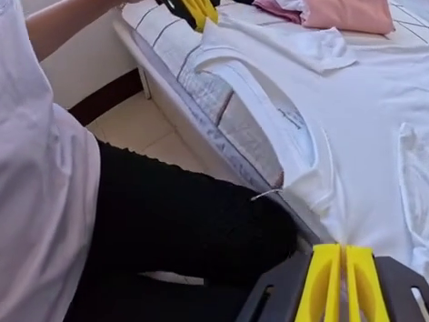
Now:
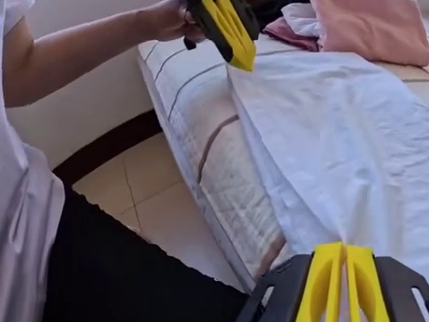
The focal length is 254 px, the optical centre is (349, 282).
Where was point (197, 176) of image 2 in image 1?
[215, 121]
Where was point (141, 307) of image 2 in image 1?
[193, 210]
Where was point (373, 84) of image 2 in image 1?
[347, 53]
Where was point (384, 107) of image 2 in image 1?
[356, 72]
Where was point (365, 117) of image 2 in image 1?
[344, 79]
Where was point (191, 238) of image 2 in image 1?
hidden
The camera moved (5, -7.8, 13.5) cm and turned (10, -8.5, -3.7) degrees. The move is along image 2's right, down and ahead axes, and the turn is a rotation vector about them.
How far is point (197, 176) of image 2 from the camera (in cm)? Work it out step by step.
Same point in image 1: (215, 121)
Lens distortion: too large to triangulate
Depth by eye ≈ 29.9 cm
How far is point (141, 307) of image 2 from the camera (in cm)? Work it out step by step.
Same point in image 1: (193, 210)
Lens distortion: too large to triangulate
Depth by eye ≈ 20.4 cm
